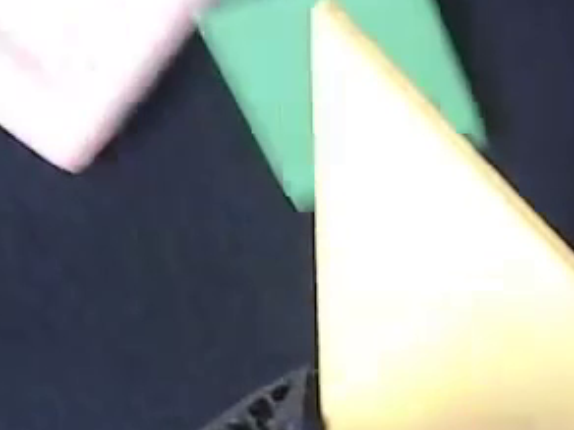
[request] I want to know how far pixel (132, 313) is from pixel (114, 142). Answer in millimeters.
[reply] 35 mm
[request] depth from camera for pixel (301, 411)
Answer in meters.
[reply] 0.11 m
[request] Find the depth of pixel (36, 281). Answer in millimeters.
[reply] 182 mm
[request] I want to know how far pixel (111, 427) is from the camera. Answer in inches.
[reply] 8 in
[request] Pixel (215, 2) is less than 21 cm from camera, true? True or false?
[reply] true
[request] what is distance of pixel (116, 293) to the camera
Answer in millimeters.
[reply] 181 mm
